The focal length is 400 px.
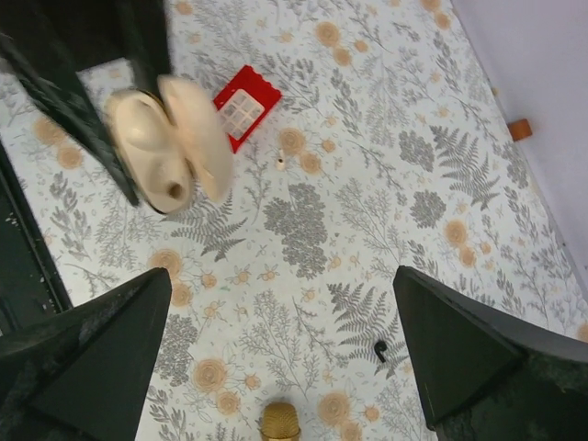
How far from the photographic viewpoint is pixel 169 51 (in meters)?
0.17

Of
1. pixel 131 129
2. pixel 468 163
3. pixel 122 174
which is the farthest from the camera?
pixel 468 163

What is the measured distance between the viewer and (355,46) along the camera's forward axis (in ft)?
2.00

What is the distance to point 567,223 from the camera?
67.2 centimetres

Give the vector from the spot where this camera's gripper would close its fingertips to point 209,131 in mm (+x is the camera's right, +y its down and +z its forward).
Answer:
(-28, -54, 4)

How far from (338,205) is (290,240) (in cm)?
8.7

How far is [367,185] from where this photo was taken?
0.58 meters

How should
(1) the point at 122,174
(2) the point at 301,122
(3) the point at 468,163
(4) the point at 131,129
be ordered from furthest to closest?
(3) the point at 468,163 → (2) the point at 301,122 → (1) the point at 122,174 → (4) the point at 131,129

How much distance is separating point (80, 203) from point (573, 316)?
0.76 metres

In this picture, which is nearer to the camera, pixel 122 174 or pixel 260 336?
pixel 122 174

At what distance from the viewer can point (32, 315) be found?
1.450 feet

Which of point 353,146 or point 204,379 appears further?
point 353,146

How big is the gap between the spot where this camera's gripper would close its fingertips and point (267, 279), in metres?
0.38

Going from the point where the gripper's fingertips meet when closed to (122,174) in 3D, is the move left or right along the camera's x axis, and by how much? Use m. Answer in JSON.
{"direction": "left", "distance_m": 0.072}

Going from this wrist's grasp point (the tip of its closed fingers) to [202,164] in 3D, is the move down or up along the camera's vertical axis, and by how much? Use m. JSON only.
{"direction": "up", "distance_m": 0.042}

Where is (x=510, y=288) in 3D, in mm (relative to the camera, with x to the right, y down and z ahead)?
(340, 106, 628)

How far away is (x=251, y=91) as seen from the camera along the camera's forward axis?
21.43 inches

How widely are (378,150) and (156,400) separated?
0.45 metres

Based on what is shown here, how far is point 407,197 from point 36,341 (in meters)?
0.57

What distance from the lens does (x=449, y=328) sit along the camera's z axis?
99mm

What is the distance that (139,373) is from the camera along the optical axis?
115mm

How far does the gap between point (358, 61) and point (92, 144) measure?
1.699ft

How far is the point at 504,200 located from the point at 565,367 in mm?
664

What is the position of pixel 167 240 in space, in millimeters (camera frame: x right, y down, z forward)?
(-159, 25, 495)

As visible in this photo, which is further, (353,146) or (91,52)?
(353,146)

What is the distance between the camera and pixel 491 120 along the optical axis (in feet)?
2.18

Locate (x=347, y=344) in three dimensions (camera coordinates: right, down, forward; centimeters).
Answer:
(7.3, 17.0, 54.2)
